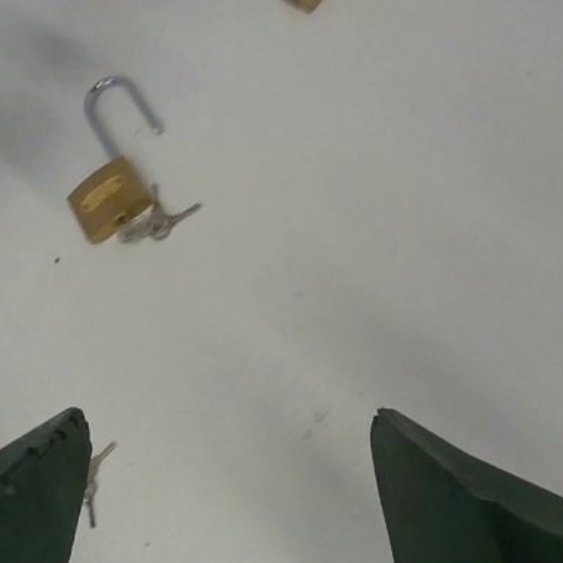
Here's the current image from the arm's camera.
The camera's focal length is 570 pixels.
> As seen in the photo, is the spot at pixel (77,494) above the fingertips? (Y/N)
N
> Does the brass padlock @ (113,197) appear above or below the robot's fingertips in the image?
above
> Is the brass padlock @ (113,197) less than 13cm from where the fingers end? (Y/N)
N
